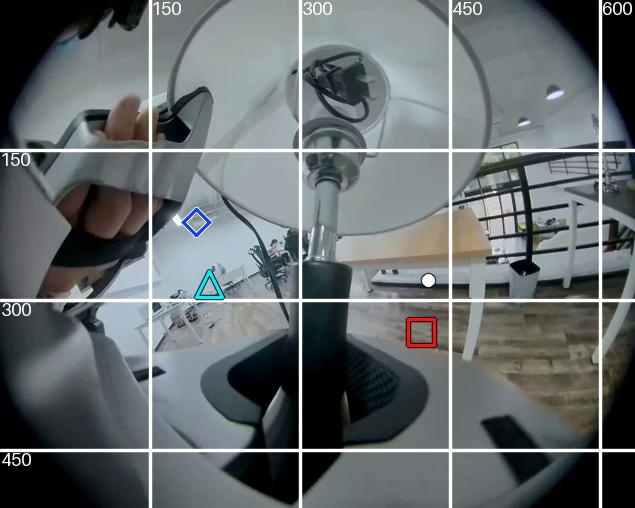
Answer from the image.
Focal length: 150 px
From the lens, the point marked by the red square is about 0.9 m away.
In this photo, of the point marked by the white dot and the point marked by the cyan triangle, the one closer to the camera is the point marked by the white dot.
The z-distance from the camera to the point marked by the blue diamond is 4.5 m.
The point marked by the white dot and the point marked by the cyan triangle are 6.0 m apart.
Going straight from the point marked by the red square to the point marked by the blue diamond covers 6.6 m.
